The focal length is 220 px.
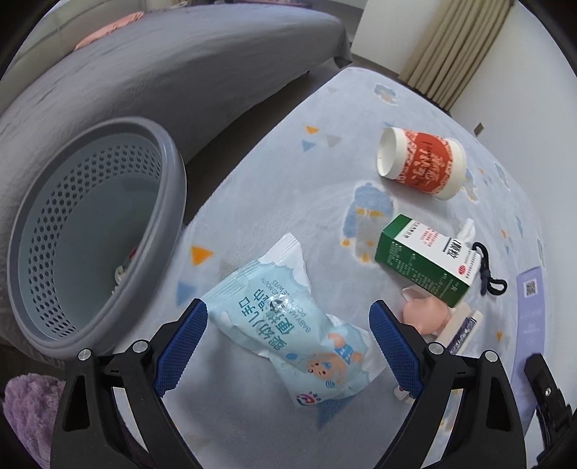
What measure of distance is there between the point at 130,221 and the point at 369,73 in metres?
0.564

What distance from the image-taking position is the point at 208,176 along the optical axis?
718 mm

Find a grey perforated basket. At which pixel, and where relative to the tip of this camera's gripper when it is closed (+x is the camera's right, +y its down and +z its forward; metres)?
(172,188), offset (-0.088, -0.075, 0.017)

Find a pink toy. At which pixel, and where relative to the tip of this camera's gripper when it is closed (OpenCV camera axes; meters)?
(427, 314), offset (0.096, 0.016, -0.005)

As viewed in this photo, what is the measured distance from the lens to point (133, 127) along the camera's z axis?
7.00 inches

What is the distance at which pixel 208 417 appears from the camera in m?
0.105

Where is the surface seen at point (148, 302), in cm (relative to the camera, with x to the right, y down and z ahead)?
(-9.8, 4.2, 12.8)

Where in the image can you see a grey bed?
[162,65]

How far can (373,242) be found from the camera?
0.178 meters

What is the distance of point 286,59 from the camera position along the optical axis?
0.586 meters

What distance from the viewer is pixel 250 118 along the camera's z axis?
2.890 feet

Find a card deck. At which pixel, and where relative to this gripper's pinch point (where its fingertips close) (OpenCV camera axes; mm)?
(463, 328), offset (126, 28, -17)

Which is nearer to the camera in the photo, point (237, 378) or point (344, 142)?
point (237, 378)

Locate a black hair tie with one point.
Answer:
[487, 280]

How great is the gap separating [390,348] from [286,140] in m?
0.202

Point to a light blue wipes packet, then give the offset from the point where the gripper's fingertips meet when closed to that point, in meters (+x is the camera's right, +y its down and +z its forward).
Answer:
(266,289), offset (-0.012, -0.009, -0.014)

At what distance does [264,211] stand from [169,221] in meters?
0.074

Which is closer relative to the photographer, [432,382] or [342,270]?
[432,382]

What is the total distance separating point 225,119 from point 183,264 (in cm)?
54.1

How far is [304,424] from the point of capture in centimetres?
11.3

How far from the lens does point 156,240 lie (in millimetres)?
130

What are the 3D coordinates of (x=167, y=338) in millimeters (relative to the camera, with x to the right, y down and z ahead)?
(-49, 39, 72)

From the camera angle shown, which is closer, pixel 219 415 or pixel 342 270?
pixel 219 415
